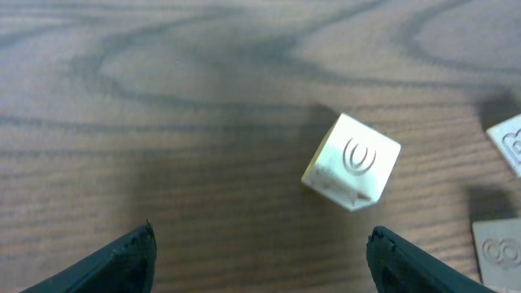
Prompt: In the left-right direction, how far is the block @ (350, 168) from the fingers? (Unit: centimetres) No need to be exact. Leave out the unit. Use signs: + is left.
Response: -4

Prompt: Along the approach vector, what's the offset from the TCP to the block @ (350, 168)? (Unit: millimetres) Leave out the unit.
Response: 28

